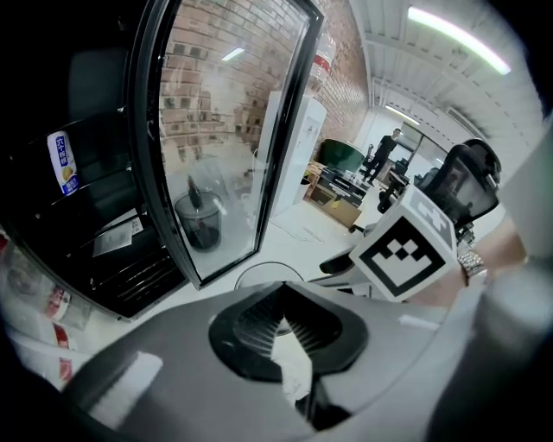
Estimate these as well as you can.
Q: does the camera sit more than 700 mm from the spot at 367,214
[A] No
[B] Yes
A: B
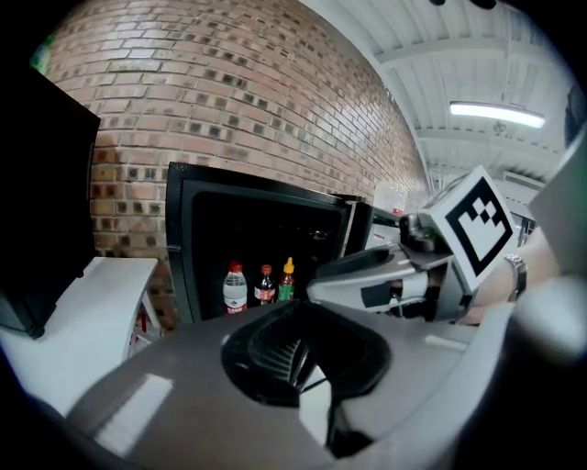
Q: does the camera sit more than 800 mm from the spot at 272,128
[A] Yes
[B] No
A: B
